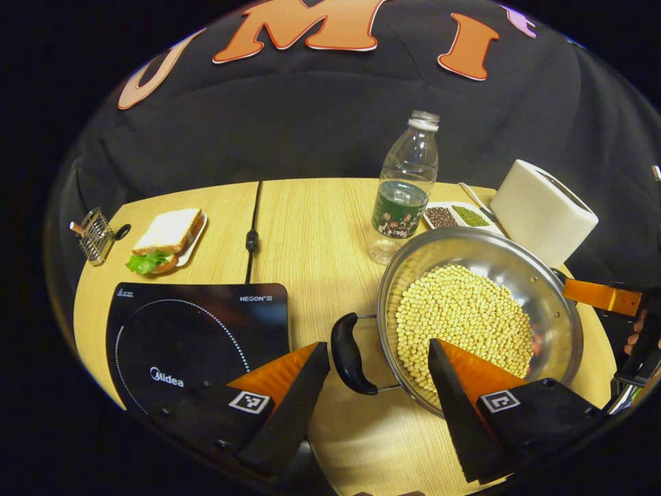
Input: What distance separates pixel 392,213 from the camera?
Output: 25.1 cm
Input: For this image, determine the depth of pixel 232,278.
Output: 29.7 cm
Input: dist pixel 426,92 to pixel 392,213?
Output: 34.2 cm
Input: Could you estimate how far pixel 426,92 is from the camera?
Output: 30.7 cm
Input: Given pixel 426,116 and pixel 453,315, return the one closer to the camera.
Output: pixel 426,116
